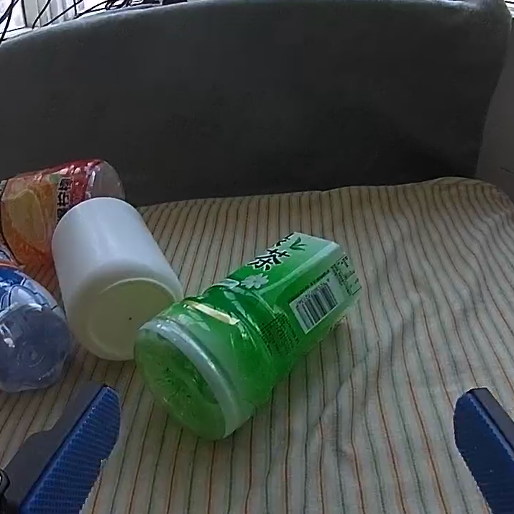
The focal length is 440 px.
Point to a grey backrest, then give the depth in centimetres. Not visible? Then just say "absent".
(195,102), 41.7 cm
Across, is the green bottle at (245,318) bigger than 2 cm? Answer yes or no. Not visible? Then just say "absent".
yes
